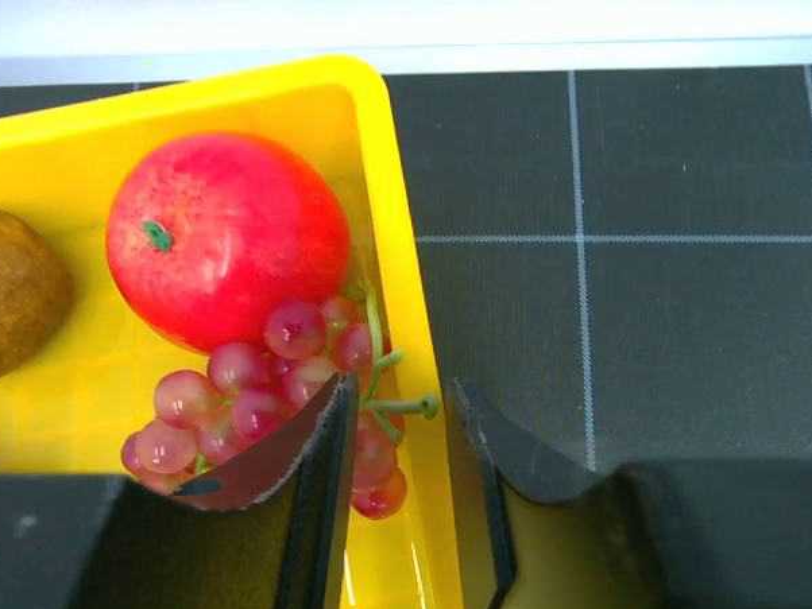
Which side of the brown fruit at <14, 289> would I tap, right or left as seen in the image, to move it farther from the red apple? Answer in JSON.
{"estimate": "right"}
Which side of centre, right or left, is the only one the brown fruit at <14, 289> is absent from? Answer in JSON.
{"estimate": "right"}
